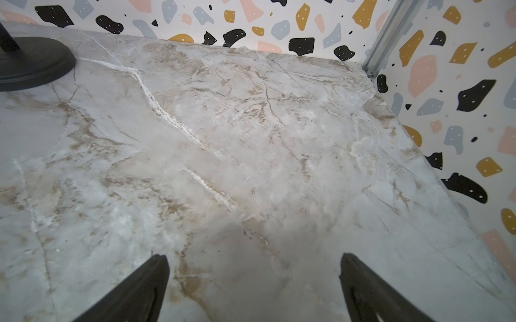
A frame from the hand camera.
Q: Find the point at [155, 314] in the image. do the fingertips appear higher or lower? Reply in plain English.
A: In the image, the fingertips appear higher than the point at [155, 314].
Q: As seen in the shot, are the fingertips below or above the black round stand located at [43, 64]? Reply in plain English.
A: In the shot, the fingertips are below the black round stand located at [43, 64].
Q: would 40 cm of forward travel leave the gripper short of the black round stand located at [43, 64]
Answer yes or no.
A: No
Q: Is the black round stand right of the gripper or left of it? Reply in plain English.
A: Left!
